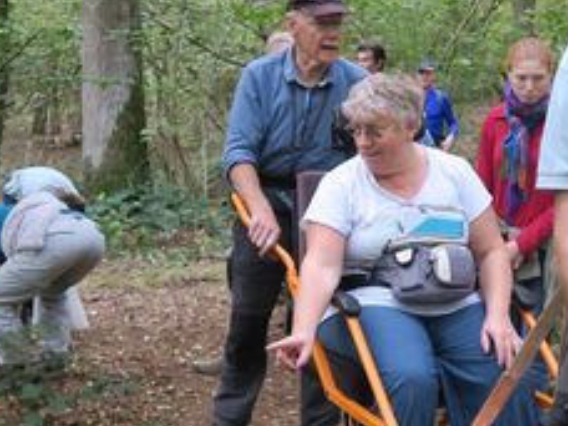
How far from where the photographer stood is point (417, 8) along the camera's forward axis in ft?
40.5

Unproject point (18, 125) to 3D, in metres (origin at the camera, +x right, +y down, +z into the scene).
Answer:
(-4.44, -1.44, 18.33)

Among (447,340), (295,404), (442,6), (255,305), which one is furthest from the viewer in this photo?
(442,6)

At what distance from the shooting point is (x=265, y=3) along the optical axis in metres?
10.8

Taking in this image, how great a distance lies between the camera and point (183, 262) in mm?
9937

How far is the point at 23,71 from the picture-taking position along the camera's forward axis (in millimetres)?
9917

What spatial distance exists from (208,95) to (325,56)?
7.87 meters

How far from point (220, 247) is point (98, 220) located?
124 cm

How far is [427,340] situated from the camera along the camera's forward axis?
3.43 m

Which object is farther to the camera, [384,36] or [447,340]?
[384,36]

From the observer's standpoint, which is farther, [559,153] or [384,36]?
[384,36]

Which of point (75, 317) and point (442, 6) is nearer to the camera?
point (75, 317)

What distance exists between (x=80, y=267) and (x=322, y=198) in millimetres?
2189

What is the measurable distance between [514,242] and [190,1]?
24.1 feet

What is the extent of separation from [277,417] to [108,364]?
126cm

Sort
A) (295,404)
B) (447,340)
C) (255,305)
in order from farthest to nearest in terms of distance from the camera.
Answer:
(295,404) → (255,305) → (447,340)

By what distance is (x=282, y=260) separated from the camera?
14.1 ft

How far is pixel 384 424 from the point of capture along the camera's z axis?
3.18 metres

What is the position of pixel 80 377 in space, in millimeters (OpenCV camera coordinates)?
(-1083, 886, 5719)

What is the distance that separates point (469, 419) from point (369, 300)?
0.51 metres

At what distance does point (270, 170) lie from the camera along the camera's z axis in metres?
4.64

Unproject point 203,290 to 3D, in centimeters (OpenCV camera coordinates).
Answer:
(-65, 63, 864)

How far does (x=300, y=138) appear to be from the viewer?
4.57 metres
